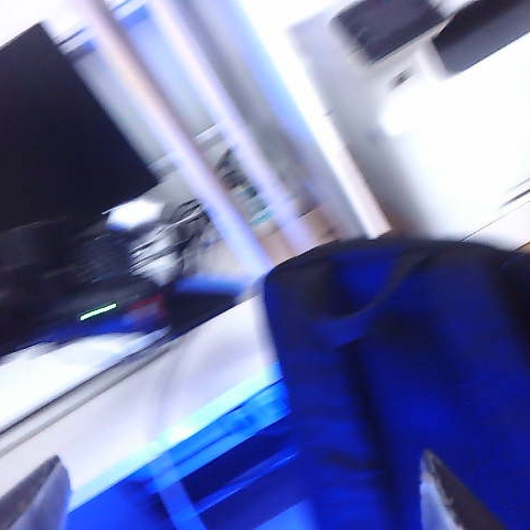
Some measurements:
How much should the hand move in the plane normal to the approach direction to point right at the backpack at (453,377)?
right 128 millimetres, down 197 millimetres
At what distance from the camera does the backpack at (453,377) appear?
390 millimetres
